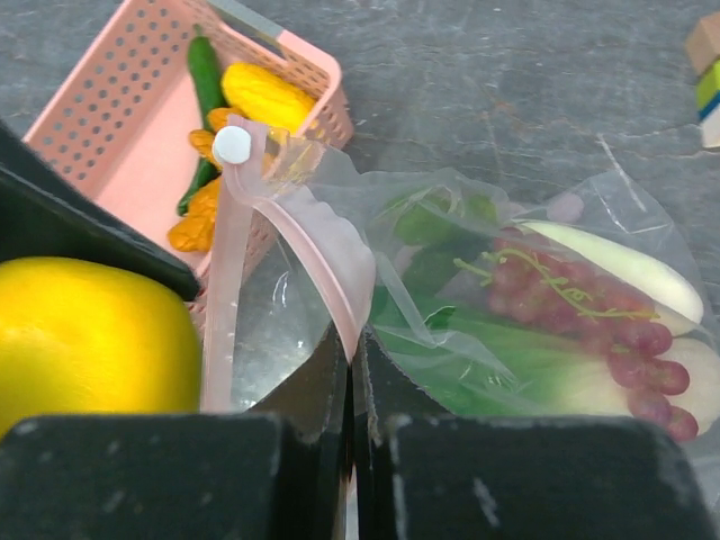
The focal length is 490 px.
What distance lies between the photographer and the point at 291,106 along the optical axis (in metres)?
0.382

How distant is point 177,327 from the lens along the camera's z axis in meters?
0.135

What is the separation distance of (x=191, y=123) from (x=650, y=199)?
0.394 m

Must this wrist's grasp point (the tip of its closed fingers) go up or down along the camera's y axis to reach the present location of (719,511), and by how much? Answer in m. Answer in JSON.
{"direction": "down", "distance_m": 0.139}

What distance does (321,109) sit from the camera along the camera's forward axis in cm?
33.6

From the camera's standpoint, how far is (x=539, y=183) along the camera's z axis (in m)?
0.376

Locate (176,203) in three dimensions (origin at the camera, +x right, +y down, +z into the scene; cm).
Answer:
(-16.9, -6.1, 44.4)

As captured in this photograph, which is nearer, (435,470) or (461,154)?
(435,470)

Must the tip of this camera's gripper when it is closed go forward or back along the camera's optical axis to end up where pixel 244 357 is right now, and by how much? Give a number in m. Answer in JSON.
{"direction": "forward", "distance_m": 0.257}

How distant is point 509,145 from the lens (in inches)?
15.21

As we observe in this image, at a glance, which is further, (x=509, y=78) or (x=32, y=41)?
(x=32, y=41)

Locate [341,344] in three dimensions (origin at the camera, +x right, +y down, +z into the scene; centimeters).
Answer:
(-0.5, 1.8, 11.7)

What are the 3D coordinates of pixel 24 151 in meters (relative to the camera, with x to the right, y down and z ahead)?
(-0.094, -0.033, 0.135)

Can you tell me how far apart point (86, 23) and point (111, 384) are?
21.31 inches

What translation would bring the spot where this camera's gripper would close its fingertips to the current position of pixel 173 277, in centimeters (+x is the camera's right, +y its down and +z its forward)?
(-5.3, -1.5, -0.4)

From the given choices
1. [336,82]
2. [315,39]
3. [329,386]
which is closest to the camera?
[329,386]

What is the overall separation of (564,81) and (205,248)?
1.056 ft

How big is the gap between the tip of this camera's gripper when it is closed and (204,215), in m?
0.296

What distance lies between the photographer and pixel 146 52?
0.428 m

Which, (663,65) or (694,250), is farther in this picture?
(663,65)

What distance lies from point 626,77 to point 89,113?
444 millimetres

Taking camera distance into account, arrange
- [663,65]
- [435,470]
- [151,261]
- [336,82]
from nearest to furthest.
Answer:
[435,470], [151,261], [336,82], [663,65]

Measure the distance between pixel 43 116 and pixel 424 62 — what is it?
1.048ft

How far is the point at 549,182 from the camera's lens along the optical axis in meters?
0.374

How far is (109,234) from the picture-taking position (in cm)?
13.8

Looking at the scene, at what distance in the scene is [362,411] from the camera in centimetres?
8.1

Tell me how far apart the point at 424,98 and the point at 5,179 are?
1.115ft
